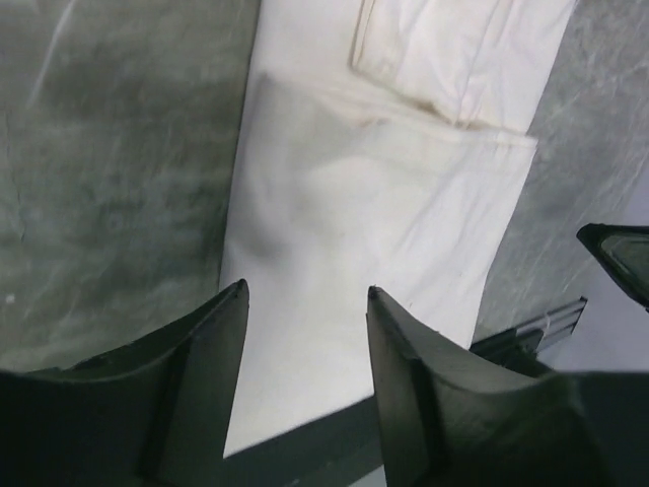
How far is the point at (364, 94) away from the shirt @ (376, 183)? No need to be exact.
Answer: 5 cm.
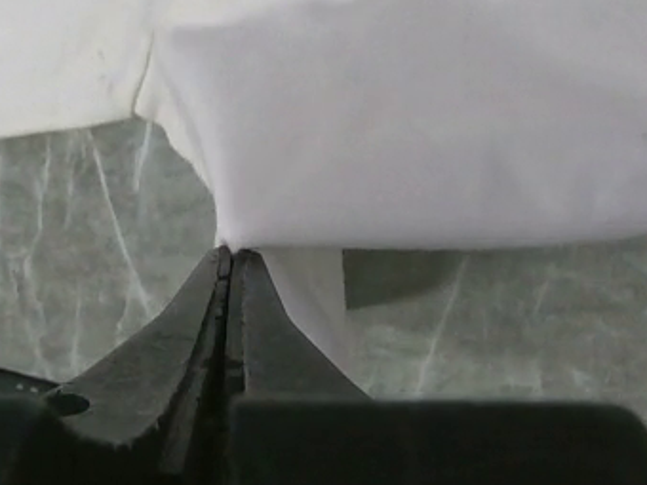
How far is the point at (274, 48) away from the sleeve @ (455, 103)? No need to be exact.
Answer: 5 cm.
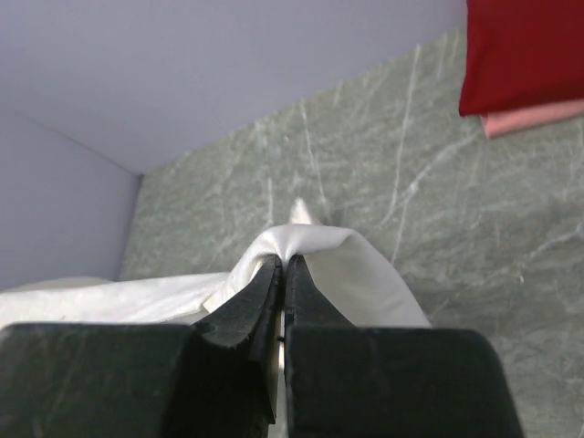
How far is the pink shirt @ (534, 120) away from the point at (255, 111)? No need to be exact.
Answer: 53 cm.
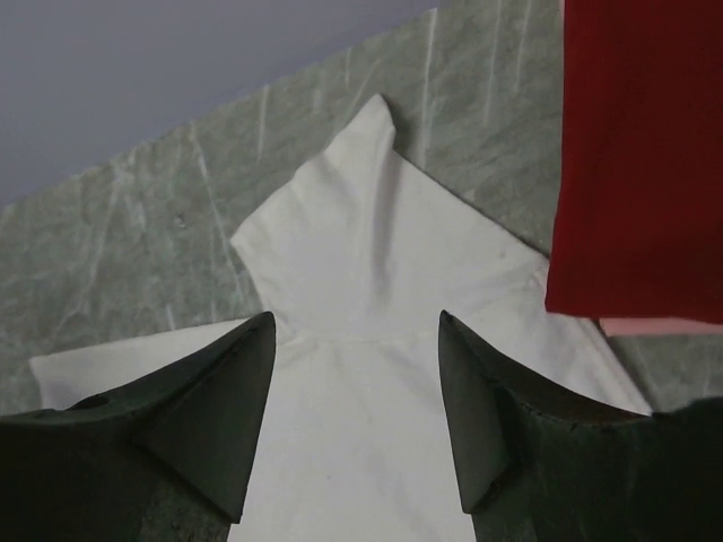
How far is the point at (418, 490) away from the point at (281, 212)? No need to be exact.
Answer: 24 cm.
